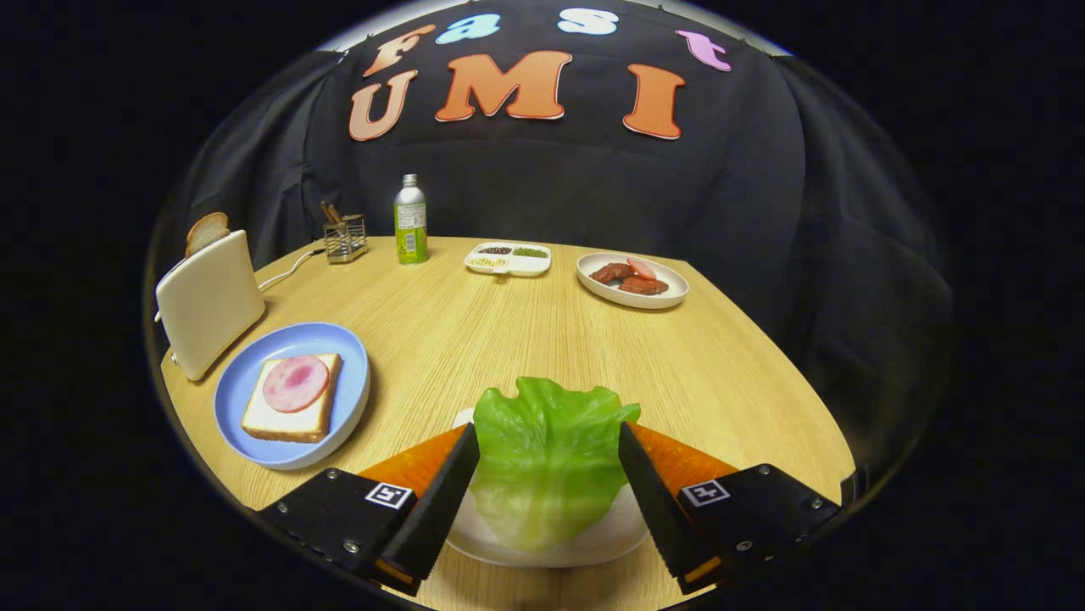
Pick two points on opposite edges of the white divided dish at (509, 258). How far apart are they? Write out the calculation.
Physical span ≈ 17.0 cm
Opposite edges: (465, 257), (551, 260)
Span in pixels = √((551 − 465)² + (260 − 257)²) = 86 px
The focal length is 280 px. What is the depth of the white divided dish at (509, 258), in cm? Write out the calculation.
Depth = focal length × physical span ÷ span in pixels = 280 × 17.0 ÷ 86 = 55.3 cm
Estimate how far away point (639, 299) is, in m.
0.382
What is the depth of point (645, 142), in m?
0.549
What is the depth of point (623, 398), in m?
0.237
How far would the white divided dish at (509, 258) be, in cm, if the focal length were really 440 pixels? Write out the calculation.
Depth = focal length × physical span ÷ span in pixels = 440 × 17.0 ÷ 86 = 87.0 cm
